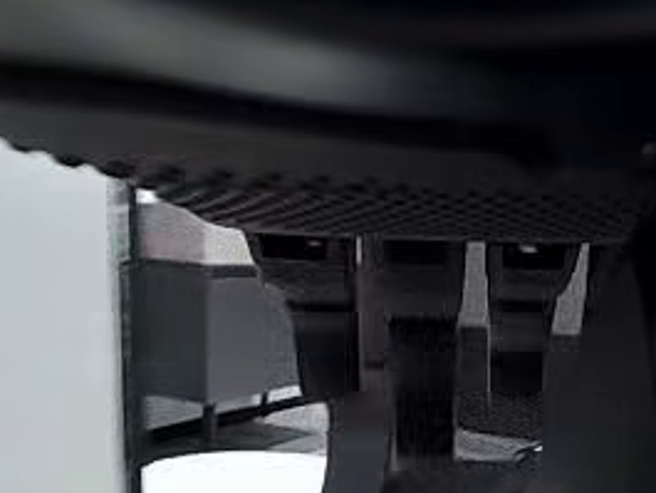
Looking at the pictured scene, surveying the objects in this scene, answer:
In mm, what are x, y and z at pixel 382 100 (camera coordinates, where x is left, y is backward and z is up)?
(-4, -57, 10)

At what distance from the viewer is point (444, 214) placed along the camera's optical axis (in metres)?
0.077

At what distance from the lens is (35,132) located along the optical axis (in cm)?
6.8

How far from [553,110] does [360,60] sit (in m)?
0.014

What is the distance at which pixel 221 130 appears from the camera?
0.064 meters

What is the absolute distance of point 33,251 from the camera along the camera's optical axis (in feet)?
0.766

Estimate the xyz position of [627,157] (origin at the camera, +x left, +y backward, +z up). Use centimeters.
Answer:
(-2.4, -5.8, 0.7)

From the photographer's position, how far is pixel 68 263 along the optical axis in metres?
0.240

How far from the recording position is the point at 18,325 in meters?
0.230

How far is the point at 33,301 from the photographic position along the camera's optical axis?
23.3 centimetres

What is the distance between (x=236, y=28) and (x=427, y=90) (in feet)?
0.043

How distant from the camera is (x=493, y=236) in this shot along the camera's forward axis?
0.081 m

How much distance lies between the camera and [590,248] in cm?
9.3

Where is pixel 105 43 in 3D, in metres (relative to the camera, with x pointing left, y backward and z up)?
(0.014, -0.058, 0.013)

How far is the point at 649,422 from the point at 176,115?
0.042 m
